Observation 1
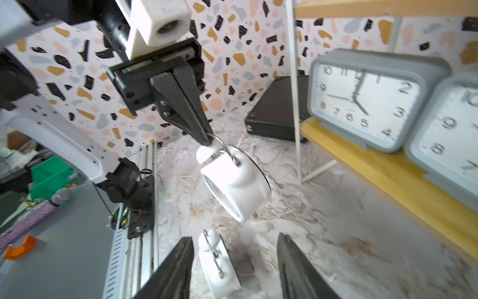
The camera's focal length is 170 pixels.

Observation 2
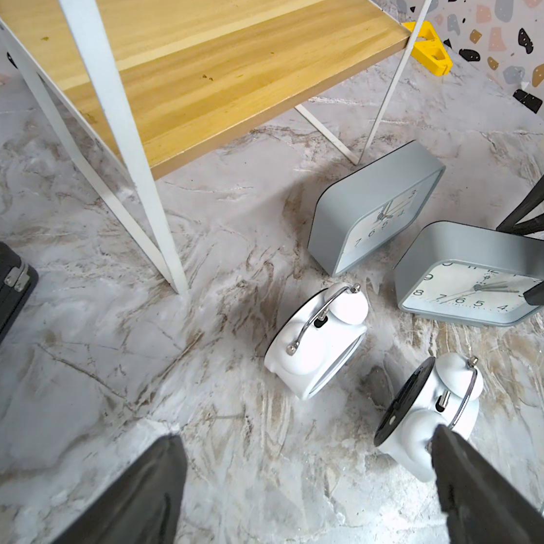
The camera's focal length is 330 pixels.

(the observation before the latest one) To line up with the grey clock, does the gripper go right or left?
Right
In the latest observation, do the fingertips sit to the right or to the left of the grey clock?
Left
